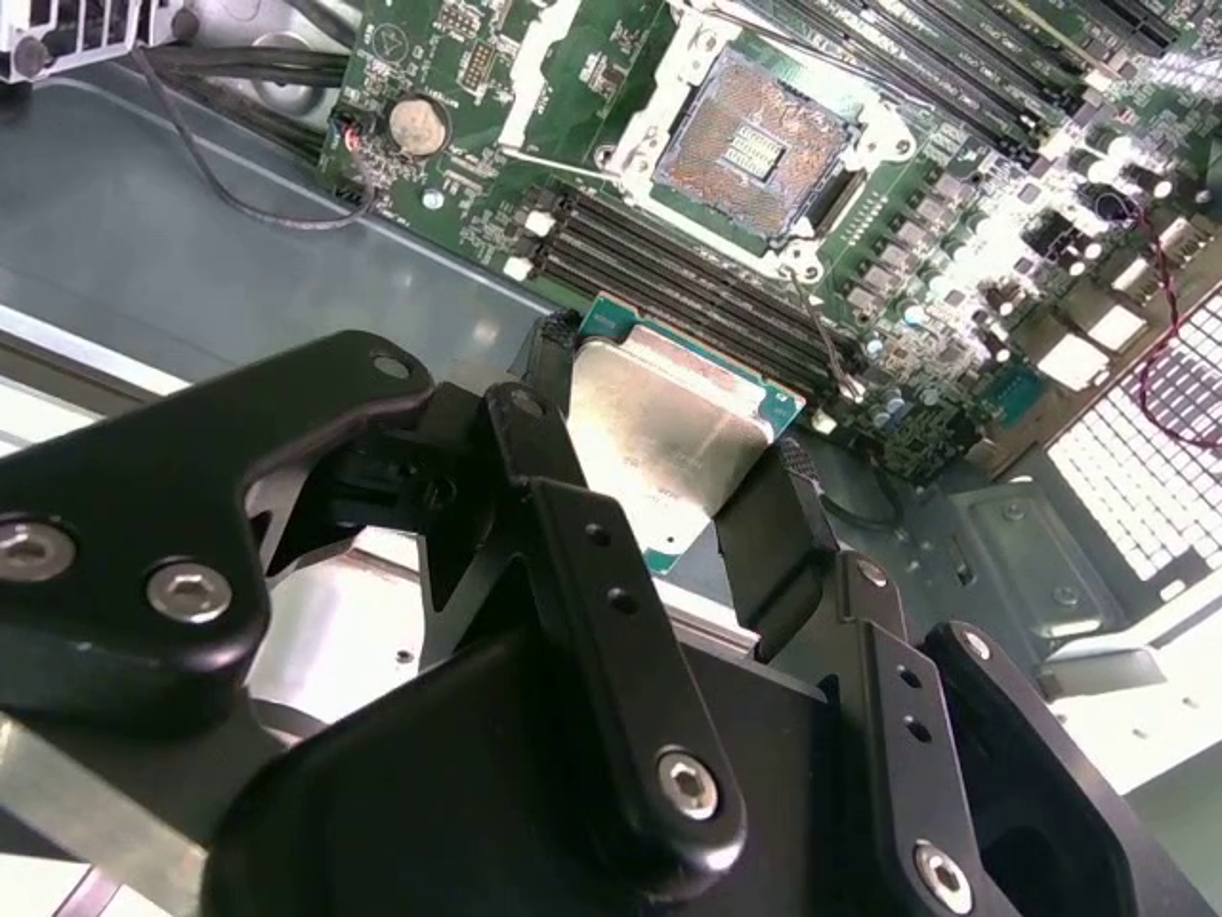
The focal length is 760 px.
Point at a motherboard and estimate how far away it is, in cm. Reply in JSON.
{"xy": [898, 205], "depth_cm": 29.0}
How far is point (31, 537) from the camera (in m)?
0.062
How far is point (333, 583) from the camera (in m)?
0.415
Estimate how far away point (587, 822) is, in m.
0.064
